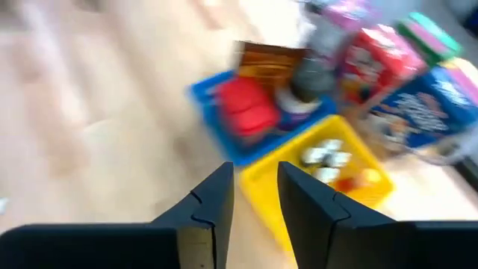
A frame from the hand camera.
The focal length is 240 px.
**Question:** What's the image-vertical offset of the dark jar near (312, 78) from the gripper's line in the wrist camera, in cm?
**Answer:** up by 2.0 cm

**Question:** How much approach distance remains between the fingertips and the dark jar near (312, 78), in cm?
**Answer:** 15.8 cm

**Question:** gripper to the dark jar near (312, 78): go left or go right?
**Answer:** right

